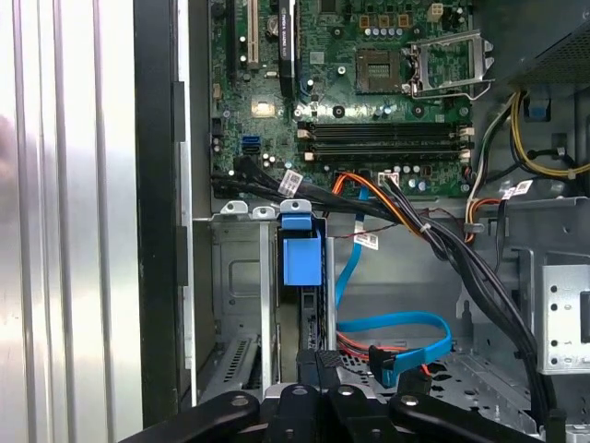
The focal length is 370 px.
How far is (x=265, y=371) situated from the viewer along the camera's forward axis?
8.18 inches

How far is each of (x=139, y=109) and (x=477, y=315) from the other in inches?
11.48

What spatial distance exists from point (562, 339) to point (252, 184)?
0.224 m

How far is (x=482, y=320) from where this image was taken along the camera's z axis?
30.2cm

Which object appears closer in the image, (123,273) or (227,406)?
(227,406)

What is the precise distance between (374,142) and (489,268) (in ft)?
0.480

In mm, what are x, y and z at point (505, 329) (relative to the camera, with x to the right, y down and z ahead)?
(139, 67, 237)

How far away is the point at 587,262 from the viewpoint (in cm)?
20.8

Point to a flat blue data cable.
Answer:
[396,323]

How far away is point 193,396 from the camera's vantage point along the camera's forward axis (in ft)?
0.639

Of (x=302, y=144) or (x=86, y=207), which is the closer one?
(x=302, y=144)

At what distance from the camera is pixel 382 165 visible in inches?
13.28

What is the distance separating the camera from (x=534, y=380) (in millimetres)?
224

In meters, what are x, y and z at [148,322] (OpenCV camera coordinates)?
(-0.074, 0.049, 0.187)

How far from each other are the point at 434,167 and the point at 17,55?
0.427m

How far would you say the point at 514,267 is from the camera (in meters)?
0.351

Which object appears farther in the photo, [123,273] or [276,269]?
[123,273]

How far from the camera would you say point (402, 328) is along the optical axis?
367mm

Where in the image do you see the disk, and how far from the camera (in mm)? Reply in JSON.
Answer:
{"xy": [301, 259], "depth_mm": 204}
